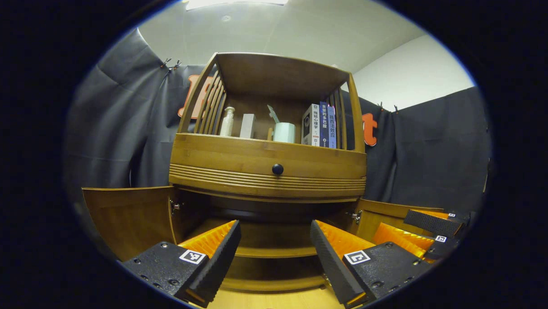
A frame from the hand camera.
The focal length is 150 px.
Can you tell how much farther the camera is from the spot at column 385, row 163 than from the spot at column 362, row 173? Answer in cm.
roughly 32.6 cm
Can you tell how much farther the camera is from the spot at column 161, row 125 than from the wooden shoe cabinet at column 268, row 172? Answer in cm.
roughly 23.5 cm
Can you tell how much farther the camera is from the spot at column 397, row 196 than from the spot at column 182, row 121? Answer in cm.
roughly 27.1 cm
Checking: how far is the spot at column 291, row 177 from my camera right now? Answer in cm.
roughly 30.6 cm
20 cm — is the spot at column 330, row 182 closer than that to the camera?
no
